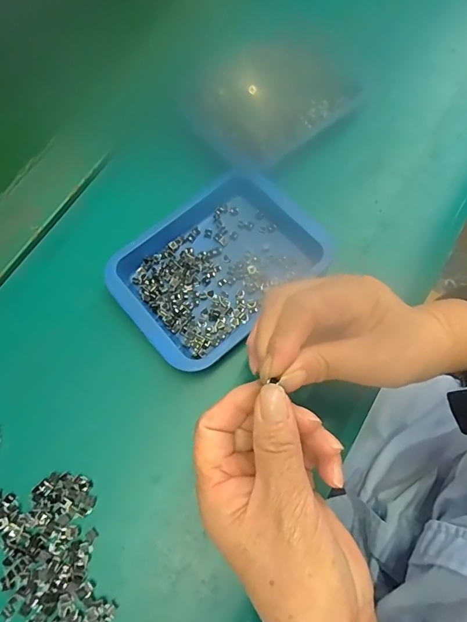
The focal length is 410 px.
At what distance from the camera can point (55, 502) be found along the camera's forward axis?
279mm

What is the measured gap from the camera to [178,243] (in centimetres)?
34.3

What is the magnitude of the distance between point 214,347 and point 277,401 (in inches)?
4.73

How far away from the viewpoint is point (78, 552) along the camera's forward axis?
269mm

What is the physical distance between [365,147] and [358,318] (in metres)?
0.237

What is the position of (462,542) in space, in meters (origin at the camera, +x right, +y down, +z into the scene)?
(0.128, 0.130, 0.229)

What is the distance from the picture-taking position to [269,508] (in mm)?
180

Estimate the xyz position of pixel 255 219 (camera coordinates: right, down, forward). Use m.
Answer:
(0.019, -0.079, 0.351)

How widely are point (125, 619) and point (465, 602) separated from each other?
0.652 ft

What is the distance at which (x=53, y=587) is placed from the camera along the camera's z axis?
0.261m

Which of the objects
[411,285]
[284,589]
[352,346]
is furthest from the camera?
[411,285]

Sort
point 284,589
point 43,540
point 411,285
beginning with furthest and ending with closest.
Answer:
point 411,285 → point 43,540 → point 284,589

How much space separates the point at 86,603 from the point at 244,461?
0.513 feet

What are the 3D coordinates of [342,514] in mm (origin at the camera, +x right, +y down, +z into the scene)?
(106, 196, 394)

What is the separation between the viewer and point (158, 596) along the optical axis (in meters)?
0.264

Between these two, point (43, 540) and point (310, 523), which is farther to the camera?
point (43, 540)

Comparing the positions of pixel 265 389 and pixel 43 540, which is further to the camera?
pixel 43 540

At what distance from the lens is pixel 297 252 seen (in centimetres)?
34.0

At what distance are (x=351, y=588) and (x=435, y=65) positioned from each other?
1.531 feet

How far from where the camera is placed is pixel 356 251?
1.139 ft

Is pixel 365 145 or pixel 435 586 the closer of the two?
pixel 435 586

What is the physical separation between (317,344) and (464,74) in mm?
375

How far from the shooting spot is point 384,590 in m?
0.323
